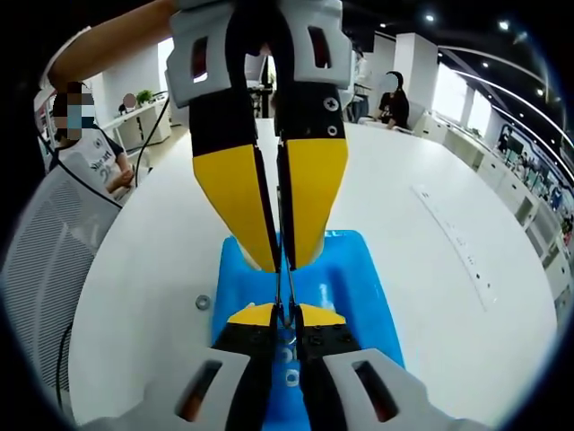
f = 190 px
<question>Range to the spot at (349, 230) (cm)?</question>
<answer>Somewhere near 16.7 cm.</answer>
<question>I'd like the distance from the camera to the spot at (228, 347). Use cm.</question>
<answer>Roughly 6.1 cm.</answer>
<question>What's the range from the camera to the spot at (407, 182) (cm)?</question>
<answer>I'd estimate 34.6 cm.</answer>
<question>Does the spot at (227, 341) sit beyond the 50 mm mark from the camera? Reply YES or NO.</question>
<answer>YES</answer>
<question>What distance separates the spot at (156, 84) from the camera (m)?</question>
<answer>That's 2.784 m.</answer>
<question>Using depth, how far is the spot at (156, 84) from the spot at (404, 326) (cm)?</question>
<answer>Around 532.9 cm, point to point.</answer>
